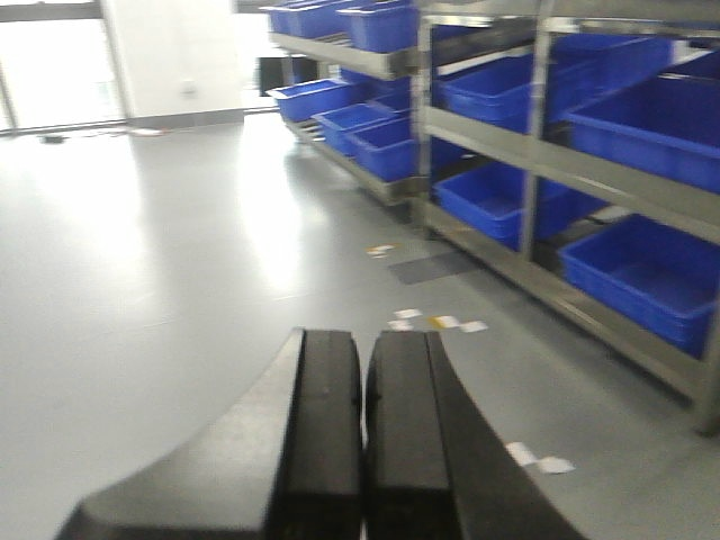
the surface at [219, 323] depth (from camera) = 1.90 meters
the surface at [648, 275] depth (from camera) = 1.71 meters
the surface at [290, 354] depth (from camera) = 0.11 meters
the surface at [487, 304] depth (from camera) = 1.85 meters
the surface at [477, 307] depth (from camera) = 1.83 meters
